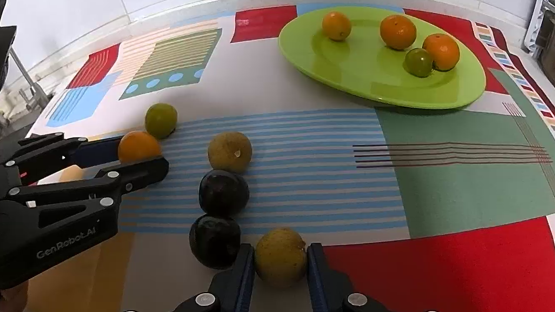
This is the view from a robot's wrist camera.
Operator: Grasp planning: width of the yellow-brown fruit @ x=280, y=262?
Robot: Approximately 22 millimeters.
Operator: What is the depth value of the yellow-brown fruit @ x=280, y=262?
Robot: Approximately 103 millimeters.
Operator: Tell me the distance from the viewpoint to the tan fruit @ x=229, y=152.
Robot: Approximately 143 millimeters.
